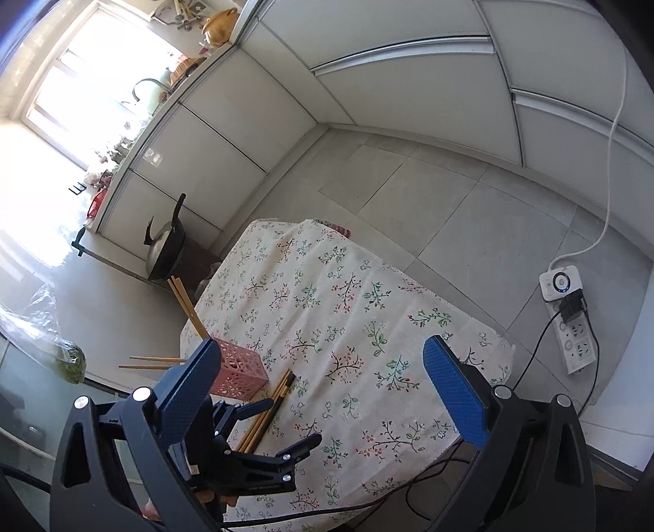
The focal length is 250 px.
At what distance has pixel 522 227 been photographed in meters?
0.456

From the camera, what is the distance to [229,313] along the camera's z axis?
0.540 m

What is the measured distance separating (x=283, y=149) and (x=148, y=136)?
73.6 centimetres

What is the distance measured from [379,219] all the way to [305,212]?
388 millimetres

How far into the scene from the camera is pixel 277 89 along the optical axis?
1.038 m

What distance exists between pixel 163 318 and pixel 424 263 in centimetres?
110.2

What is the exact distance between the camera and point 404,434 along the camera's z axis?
0.740 ft

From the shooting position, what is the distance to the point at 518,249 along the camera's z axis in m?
0.448

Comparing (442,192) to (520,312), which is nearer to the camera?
(520,312)

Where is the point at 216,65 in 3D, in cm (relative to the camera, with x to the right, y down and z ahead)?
(-51.4, -98.7, 82.9)

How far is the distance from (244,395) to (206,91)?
1266 millimetres

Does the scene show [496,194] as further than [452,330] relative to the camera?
Yes

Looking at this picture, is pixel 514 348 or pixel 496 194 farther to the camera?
pixel 496 194

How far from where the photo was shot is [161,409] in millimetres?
61

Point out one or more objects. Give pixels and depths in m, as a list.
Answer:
- pink holder [239, 370]: 0.357 m
- worktop [348, 311]: 0.355 m

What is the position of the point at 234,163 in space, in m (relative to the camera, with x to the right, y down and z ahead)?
(-0.461, -0.559, 1.169)

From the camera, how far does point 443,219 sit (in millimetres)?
619

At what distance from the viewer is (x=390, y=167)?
84.1 centimetres
